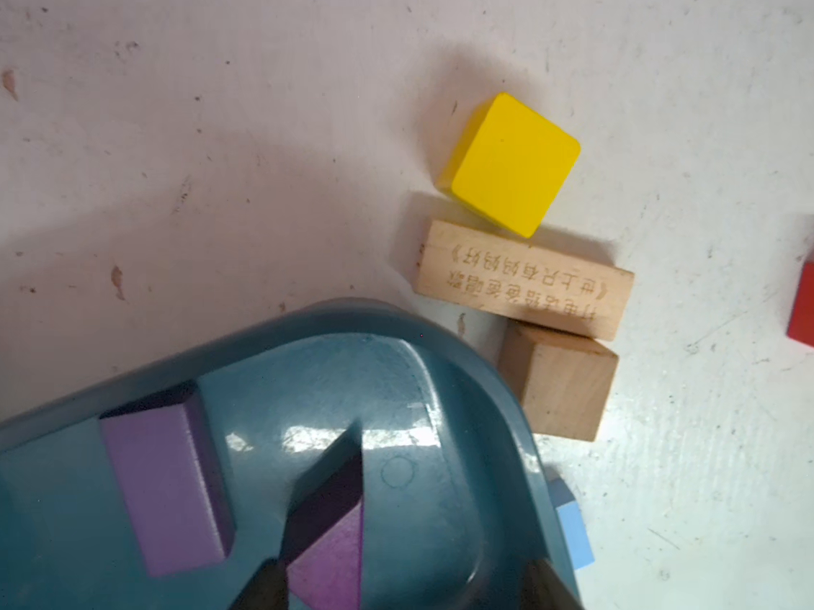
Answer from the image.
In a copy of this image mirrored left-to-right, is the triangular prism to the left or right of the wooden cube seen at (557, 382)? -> right
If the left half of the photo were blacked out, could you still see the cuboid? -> no
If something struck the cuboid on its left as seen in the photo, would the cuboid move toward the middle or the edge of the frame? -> the middle
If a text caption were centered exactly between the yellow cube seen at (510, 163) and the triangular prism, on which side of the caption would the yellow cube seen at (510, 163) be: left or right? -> right
